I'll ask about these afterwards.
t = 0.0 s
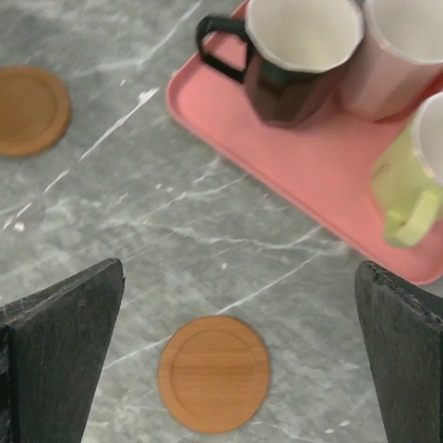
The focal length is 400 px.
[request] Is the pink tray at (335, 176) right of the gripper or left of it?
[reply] Right
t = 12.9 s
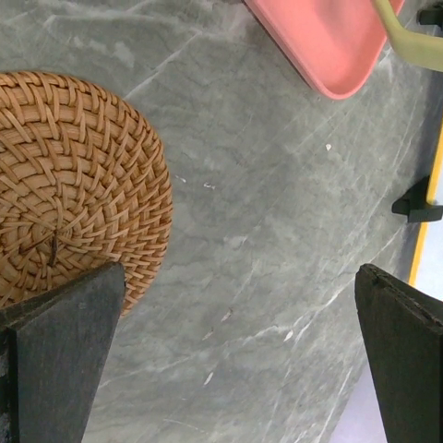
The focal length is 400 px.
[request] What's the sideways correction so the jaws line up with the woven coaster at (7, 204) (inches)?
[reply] 2.6 inches to the left
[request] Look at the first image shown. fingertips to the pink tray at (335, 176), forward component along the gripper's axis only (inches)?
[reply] 7.7 inches
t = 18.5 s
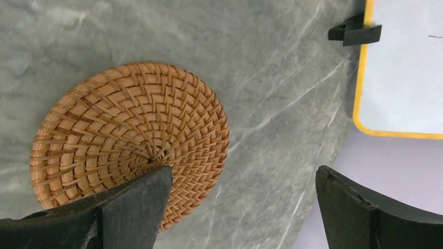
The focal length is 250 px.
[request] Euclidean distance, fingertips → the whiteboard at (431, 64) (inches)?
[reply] 7.7 inches
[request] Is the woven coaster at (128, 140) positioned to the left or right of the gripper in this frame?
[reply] Left
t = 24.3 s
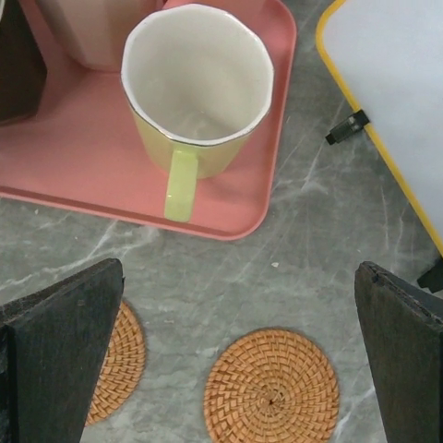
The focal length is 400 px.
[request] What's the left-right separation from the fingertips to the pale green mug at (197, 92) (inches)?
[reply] 1.4 inches to the left
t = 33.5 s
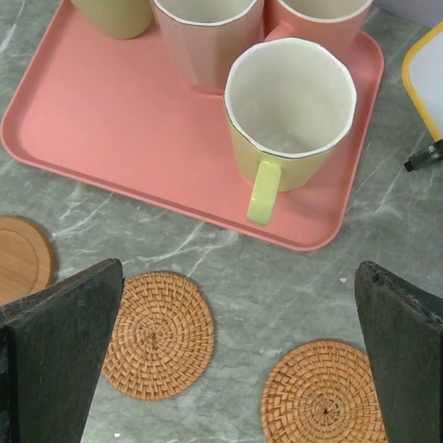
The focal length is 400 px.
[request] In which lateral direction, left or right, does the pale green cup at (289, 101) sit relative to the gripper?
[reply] Right
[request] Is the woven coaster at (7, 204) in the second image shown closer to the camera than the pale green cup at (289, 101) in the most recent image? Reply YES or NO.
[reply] YES
